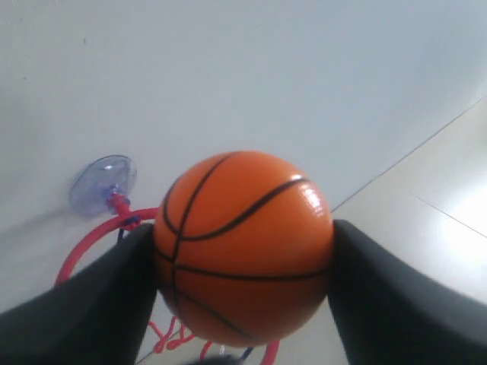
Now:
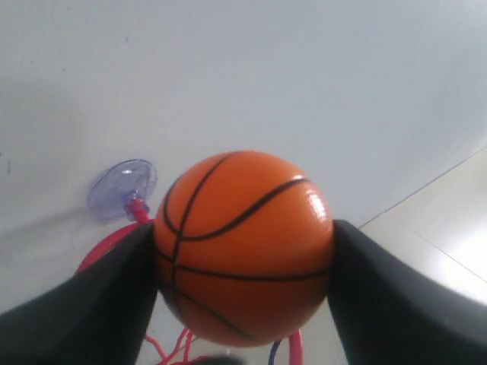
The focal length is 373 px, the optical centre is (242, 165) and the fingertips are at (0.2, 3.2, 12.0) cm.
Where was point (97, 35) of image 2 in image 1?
[55, 41]
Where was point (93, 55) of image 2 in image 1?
[53, 61]
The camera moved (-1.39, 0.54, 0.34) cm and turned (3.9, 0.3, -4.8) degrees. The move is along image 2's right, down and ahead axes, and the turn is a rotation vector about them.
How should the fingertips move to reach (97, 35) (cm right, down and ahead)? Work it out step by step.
In image 1: (55, 41)
Lens distortion: small
With the camera's turn undone = (55, 41) rotated by (-3.9, -0.3, 4.8) degrees = (66, 53)
Parallax in x = 66 - 97 = -31 px
Pixels from centre = 66 - 242 = -176 px
Depth = (focal length * move right - pixels from centre * move ahead) / parallax = (373 * (-1.39) - (-176) * 0.34) / (-31) = (-518.47 - (-59.84)) / (-31) = -458.63 / (-31) = 14.8 cm
Right of the camera: about -5.6 cm
Down from the camera: about -5.1 cm
Offset = (right, down, depth) - fingertips = (-5.6, -5.1, 14.8) - (0.2, 3.2, 12.0) = (-5.8, -8.3, 2.8) cm
Would the fingertips close on that exact spot? no
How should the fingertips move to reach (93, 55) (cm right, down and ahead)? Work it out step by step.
In image 1: (53, 61)
Lens distortion: small
With the camera's turn undone = (53, 61) rotated by (-3.9, -0.3, 4.8) degrees = (62, 72)
Parallax in x = 62 - 93 = -31 px
Pixels from centre = 62 - 242 = -180 px
Depth = (focal length * move right - pixels from centre * move ahead) / parallax = (373 * (-1.39) - (-180) * 0.34) / (-31) = (-518.47 - (-61.2)) / (-31) = -457.27 / (-31) = 14.8 cm
Right of the camera = (x - centre x) * depth / focal length = (93 - 242) * 14.8 / 373 = -5.9 cm
Down from the camera = (y - centre y) * depth / focal length = (55 - 165) * 14.8 / 373 = -4.4 cm
Offset = (right, down, depth) - fingertips = (-5.9, -4.4, 14.8) - (0.2, 3.2, 12.0) = (-6.1, -7.6, 2.8) cm
Would the fingertips close on that exact spot? no
